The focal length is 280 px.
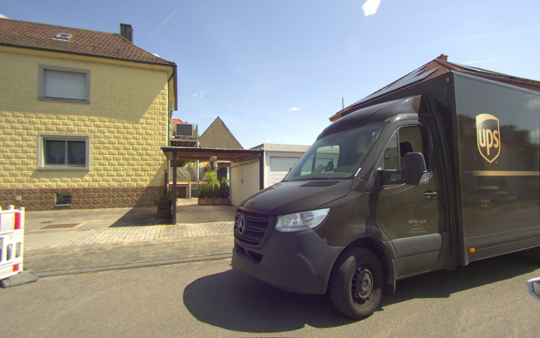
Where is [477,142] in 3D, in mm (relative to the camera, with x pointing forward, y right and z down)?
(3798, 2823, -371)

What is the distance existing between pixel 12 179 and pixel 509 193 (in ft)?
52.8

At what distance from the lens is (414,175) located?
9.99 feet

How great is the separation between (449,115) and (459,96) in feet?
0.80

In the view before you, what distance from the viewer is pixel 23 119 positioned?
11.6 m

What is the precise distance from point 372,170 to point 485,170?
1890mm

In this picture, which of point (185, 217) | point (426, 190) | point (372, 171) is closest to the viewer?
point (372, 171)

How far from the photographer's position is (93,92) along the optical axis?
41.0 feet

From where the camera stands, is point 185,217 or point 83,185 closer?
point 185,217

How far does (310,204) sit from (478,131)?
8.66ft

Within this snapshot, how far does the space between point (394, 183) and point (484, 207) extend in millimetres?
1654

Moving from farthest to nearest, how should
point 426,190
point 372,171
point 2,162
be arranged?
point 2,162
point 426,190
point 372,171

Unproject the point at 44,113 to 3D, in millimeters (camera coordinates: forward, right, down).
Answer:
(11894, -9762, -2390)

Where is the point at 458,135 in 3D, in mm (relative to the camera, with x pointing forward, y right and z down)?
(3614, 2436, -448)

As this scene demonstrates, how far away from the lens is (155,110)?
528 inches

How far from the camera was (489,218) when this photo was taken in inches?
150

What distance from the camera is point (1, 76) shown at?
11.4 meters

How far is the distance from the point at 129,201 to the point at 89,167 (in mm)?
2229

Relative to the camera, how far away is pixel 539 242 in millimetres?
4800

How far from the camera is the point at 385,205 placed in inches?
126

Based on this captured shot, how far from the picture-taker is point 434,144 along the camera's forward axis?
371 centimetres

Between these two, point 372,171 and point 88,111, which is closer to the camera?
point 372,171
